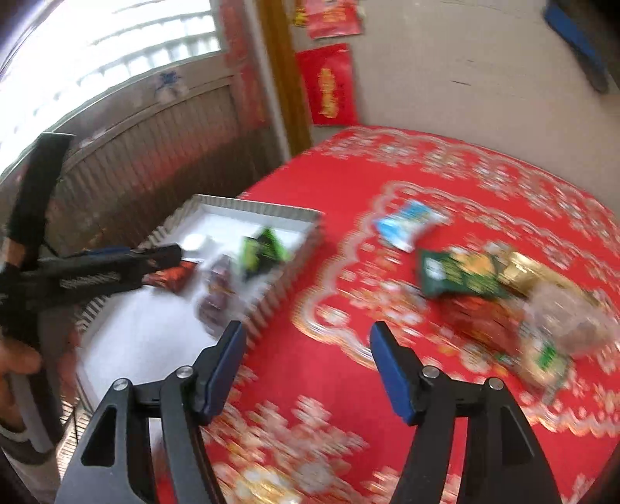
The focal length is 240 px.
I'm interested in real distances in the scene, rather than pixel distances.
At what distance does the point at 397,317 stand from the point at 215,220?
0.935ft

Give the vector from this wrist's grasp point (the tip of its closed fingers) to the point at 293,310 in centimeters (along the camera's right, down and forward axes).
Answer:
(-1.3, 0.8, 8.6)

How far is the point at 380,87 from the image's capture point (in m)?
0.48

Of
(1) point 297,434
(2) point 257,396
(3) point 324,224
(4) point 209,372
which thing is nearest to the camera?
(4) point 209,372

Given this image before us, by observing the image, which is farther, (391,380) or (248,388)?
(248,388)

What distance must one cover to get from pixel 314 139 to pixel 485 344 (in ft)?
2.47

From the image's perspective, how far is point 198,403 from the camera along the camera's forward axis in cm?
6.3

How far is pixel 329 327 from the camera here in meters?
0.20

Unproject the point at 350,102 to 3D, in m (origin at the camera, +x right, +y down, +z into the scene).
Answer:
(0.119, -0.435, 0.541)

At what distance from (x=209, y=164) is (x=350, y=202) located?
0.40m

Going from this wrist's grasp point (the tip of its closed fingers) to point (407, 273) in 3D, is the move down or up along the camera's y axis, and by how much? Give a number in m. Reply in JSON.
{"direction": "up", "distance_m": 0.025}

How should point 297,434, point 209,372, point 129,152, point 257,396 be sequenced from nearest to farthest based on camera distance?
point 209,372
point 297,434
point 257,396
point 129,152

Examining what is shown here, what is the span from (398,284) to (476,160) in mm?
382

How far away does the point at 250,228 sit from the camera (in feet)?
1.00

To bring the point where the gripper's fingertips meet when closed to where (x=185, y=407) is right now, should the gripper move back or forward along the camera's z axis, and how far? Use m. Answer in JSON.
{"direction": "back", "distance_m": 0.072}

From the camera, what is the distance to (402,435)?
0.410 feet

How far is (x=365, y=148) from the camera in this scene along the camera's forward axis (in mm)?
449

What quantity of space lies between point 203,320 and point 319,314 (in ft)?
0.33

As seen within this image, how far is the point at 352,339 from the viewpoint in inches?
7.30

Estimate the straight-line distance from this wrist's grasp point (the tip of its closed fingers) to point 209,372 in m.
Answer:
0.07

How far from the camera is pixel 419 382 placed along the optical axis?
0.07 meters

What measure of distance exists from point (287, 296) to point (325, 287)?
0.04 metres

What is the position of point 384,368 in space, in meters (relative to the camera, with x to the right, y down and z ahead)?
(0.034, 0.046, 0.093)

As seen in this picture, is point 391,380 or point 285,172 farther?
point 285,172

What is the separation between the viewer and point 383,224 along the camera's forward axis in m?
0.25

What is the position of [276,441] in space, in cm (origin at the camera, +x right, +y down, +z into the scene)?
(-2.3, 13.0, 13.6)

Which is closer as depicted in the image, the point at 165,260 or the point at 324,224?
the point at 165,260
